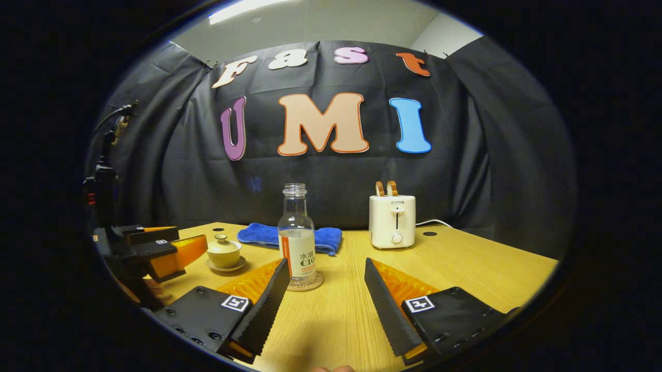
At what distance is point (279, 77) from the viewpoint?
0.608 m

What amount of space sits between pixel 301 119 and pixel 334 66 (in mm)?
383

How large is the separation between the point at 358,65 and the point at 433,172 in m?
0.682

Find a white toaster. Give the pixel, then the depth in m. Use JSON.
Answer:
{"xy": [392, 220], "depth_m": 0.421}

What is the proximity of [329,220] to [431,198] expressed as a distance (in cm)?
44.6

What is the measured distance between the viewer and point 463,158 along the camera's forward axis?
1.900 feet

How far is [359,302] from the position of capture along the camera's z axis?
0.203 meters

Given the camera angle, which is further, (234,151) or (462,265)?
(234,151)

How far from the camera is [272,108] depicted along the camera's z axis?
0.617 meters

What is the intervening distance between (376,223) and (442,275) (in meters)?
0.248

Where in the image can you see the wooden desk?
(465, 268)

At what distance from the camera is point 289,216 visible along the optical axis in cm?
25.8

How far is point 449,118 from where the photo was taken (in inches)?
22.68

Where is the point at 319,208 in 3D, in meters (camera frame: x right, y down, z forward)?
(-0.050, 0.083, 0.654)

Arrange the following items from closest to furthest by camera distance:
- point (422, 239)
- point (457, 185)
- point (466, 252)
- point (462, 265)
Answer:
1. point (462, 265)
2. point (466, 252)
3. point (422, 239)
4. point (457, 185)

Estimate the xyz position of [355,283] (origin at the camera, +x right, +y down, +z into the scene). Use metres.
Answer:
(0.043, 0.200, 0.266)

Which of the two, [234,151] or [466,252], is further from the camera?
[234,151]

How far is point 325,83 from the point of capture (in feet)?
1.980

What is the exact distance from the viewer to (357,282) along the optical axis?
272 millimetres
